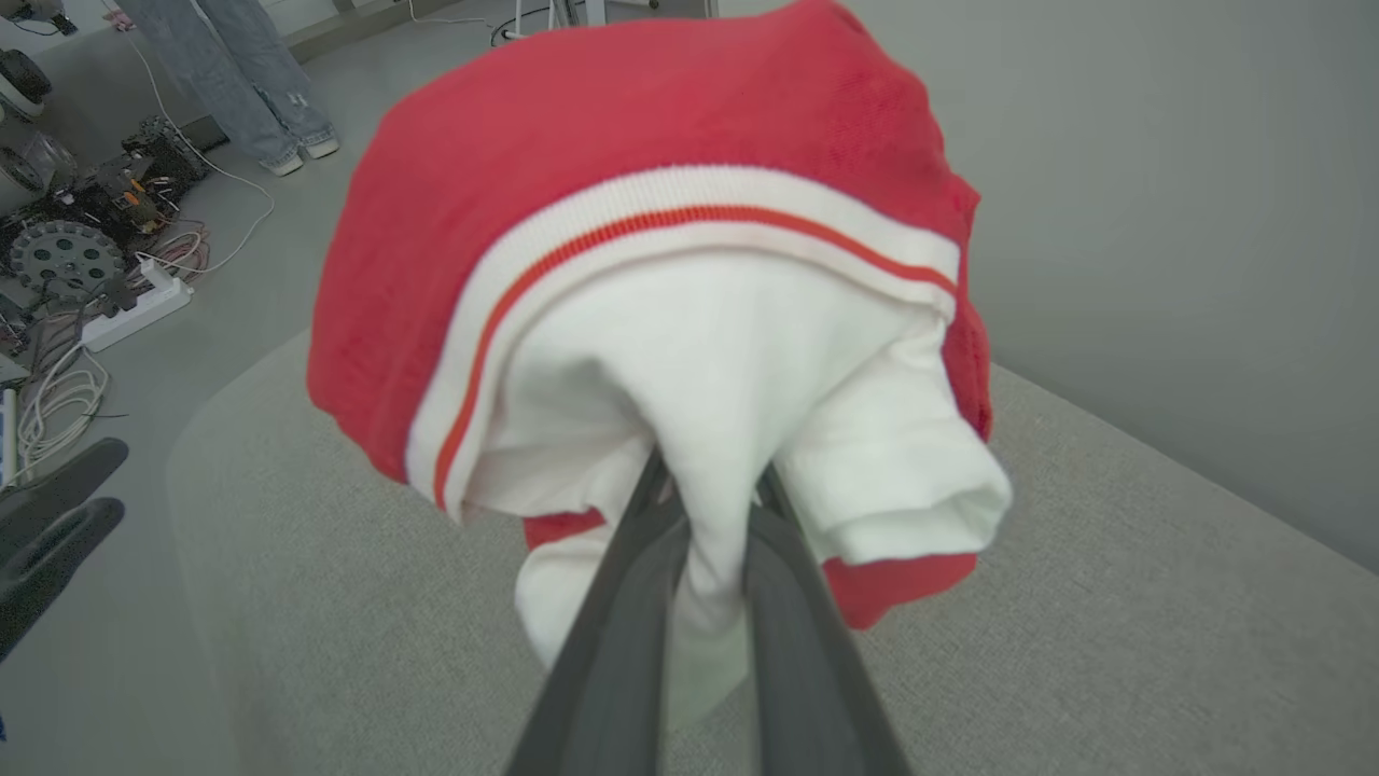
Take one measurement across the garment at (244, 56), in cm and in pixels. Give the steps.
Actual size ~ 32.7 cm
Endpoints: (193, 94), (277, 33)
Apparent size = sqrt((277 - 193)**2 + (94 - 33)**2) = 104 px
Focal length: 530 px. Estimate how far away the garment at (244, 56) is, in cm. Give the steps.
Depth = focal length * actual size / apparent size = 530 * 32.7 / 104 = 166.6 cm
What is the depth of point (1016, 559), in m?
0.270
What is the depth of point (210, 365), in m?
1.371
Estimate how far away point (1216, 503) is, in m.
0.285
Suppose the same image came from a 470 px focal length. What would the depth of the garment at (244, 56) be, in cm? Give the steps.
Depth = focal length * actual size / apparent size = 470 * 32.7 / 104 = 147.8 cm
